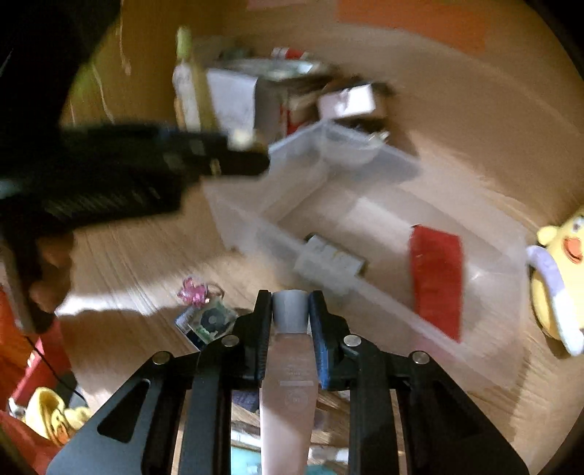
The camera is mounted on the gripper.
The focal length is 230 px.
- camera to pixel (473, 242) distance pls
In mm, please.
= 185
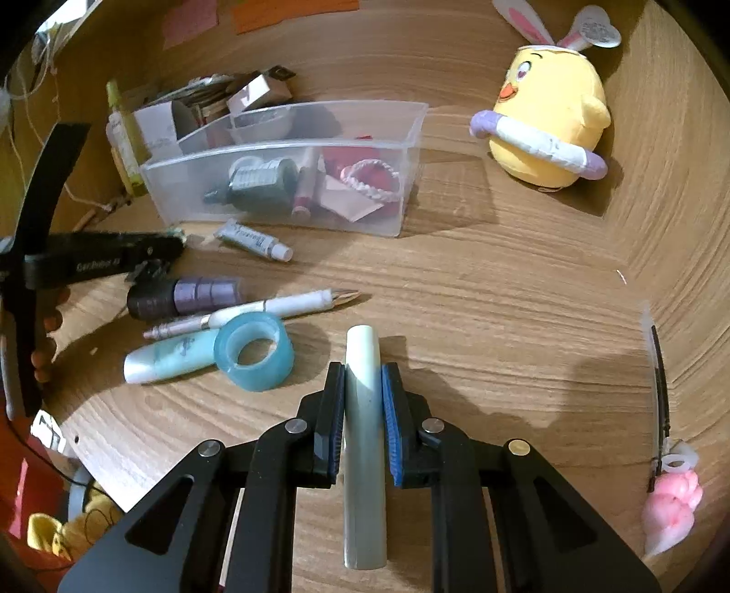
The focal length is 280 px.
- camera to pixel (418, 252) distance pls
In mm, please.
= 190
